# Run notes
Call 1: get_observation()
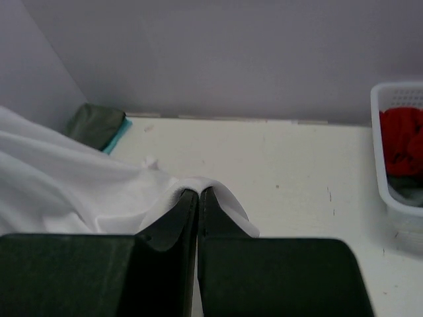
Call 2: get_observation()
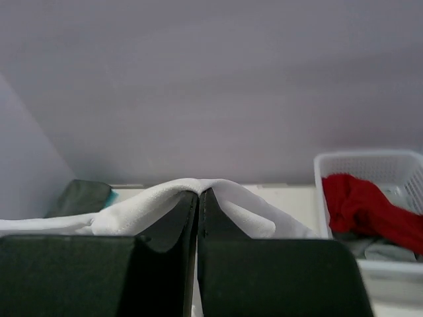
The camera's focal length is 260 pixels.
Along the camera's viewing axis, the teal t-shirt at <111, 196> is 94.7cm out.
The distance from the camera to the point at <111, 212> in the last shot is 17.4cm.
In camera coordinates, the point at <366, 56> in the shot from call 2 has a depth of 56.2cm.
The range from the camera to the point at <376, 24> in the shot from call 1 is 50.9cm.
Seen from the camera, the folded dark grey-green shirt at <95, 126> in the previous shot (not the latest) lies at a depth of 82.0cm.
